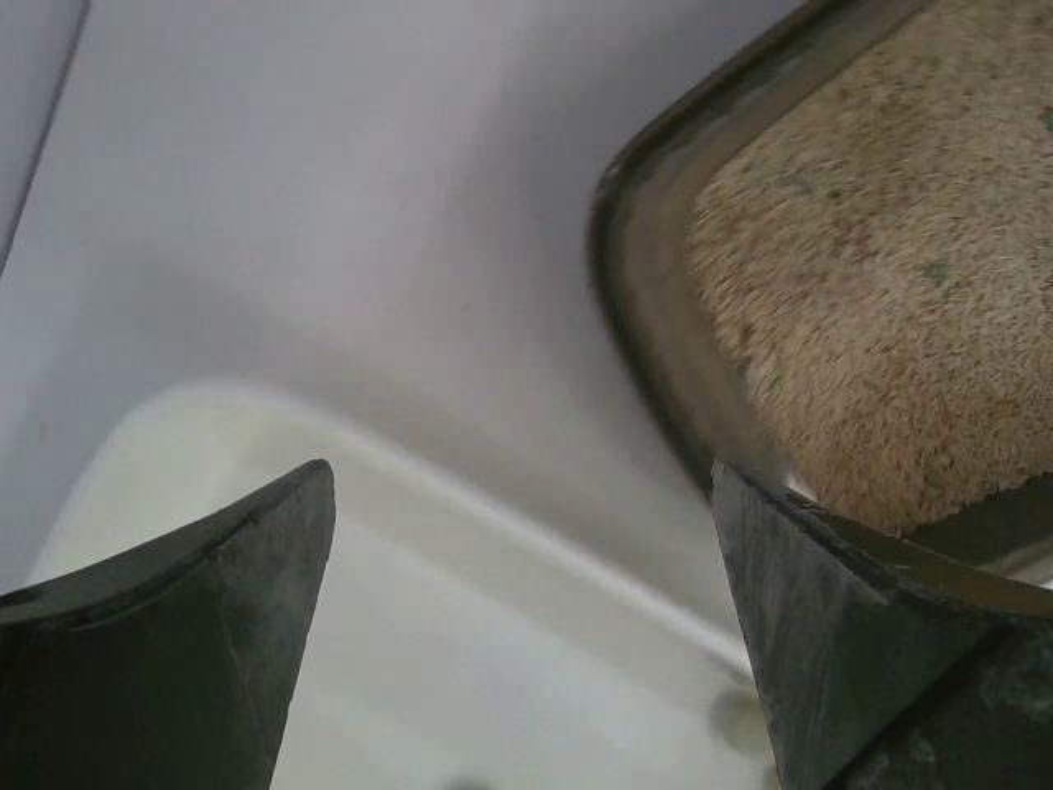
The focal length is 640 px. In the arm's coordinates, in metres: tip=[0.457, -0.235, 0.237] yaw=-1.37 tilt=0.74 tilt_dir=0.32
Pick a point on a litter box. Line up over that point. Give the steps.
Litter box: pixel (693, 390)
Spot straight below the gripper: (568, 374)
Error right in the image: about 0.056 m
Error up in the image: about 0.004 m
Image right, in the arm's axes = (cos(yaw), sin(yaw)) = (cos(-1.37), sin(-1.37)) = (0.199, -0.980)
Image up, in the arm's axes = (-sin(yaw), cos(yaw)) = (0.980, 0.199)
Move = error right * image right + error up * image up = 0.056 * (0.199, -0.980) + 0.004 * (0.980, 0.199) = (0.015, -0.054) m
Target = tip + move = (0.457, -0.235) + (0.015, -0.054) = (0.472, -0.289) m
Length of the move = sqrt(0.015^2 + (-0.054)^2) = 0.056 m
Already lined up (within 0.02 m)? 0.056 >= 0.02, so no
